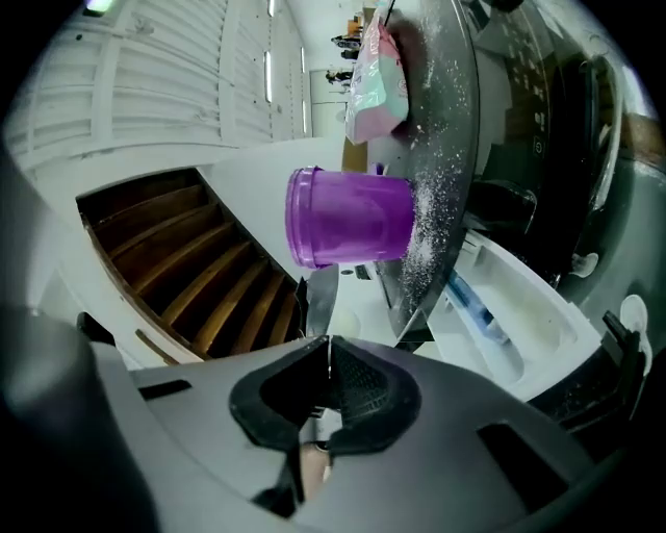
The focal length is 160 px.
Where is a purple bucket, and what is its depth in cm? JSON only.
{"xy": [343, 217], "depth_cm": 19.1}
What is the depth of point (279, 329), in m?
1.426
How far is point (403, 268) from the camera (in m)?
0.226
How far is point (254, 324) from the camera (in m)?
1.205
